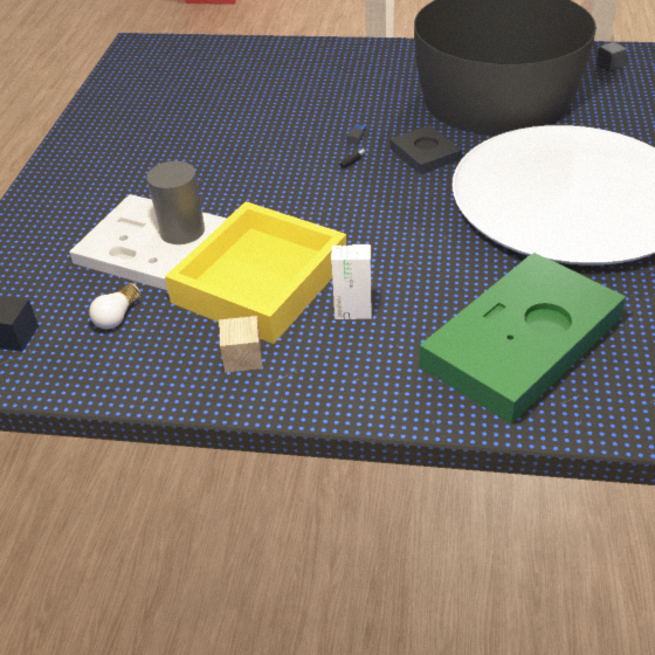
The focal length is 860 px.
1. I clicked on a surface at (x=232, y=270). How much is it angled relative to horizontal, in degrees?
0 deg
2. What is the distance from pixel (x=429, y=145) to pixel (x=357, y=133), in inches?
3.5 in
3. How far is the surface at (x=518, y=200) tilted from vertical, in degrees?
90 deg
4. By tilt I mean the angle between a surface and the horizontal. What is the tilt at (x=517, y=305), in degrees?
0 deg
